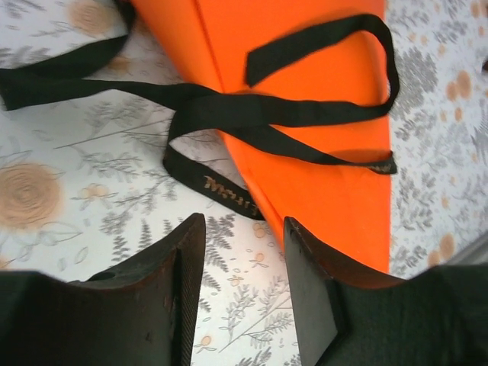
Figure out the distance from the fingertips to the ribbon located at 252,114.
A. 5 centimeters
B. 11 centimeters
Answer: B.
